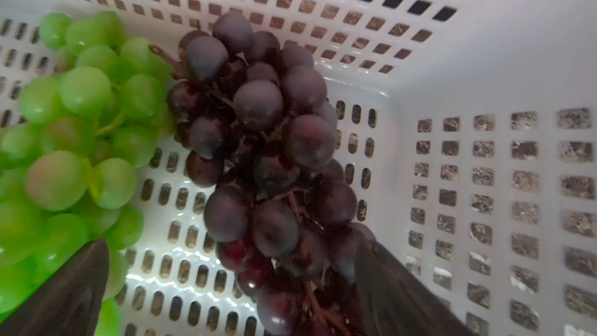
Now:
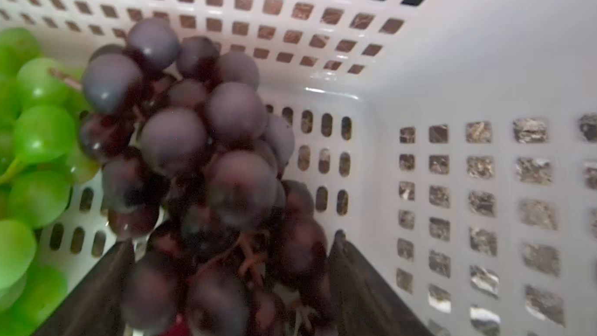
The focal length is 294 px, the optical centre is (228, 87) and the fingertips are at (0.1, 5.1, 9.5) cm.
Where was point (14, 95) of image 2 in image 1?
[118, 65]
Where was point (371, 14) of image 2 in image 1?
[407, 25]
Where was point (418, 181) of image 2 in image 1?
[432, 161]
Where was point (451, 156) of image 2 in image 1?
[461, 141]
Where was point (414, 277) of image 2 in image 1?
[423, 236]
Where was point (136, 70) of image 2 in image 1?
[225, 51]
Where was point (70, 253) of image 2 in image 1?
[141, 199]
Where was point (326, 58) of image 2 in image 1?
[363, 58]
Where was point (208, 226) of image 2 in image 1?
[276, 172]
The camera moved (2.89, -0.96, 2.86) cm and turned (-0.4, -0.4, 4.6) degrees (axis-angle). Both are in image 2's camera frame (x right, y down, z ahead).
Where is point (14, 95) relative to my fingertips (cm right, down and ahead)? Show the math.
In image 1: (118, 65)
Lens distortion: small
With the camera's turn undone = (118, 65) rotated by (0.4, 0.4, -4.6) degrees = (119, 72)
Shift in x = 119 - 14 = 105 px
Pixels from centre = 119 - 228 = -109 px
Depth = (focal length · move right - pixels from centre · move ahead) / shift = (294 · 2.89 - (-109) · 2.86) / 105 = (849.66 - (-311.74)) / 105 = 1161.4 / 105 = 11.1 cm
Right of the camera = (x - centre x) · depth / focal length = (14 - 228) · 11.1 / 294 = -8.1 cm
Down from the camera = (y - centre y) · depth / focal length = (95 - 87) · 11.1 / 294 = 0.3 cm
From the fingertips = (right, down, depth) - fingertips = (-8.1, 0.3, 11.1) - (0.1, 5.1, 9.5) = (-8.2, -4.8, 1.6) cm
If I closed now, would that point be between the fingertips? no
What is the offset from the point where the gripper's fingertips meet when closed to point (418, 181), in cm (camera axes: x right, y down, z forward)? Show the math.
In image 1: (432, 161)
Lens distortion: small
With the camera's turn undone = (432, 161) rotated by (0.4, 0.4, -4.6) degrees = (440, 142)
Shift in y = 142 - 181 = -39 px
Pixels from centre = 142 - 87 = 55 px
Depth = (focal length · move down - pixels from centre · move ahead) / shift = (294 · (-0.96) - 55 · 2.86) / (-39) = (-282.24 - 157.3) / (-39) = -439.54 / (-39) = 11.3 cm
Right of the camera ≈ 7.3 cm
Down from the camera ≈ 3.4 cm
From the fingertips = (right, down, depth) - fingertips = (7.3, 3.4, 11.3) - (0.1, 5.1, 9.5) = (7.2, -1.7, 1.8) cm
If I closed now, would that point be between the fingertips? no
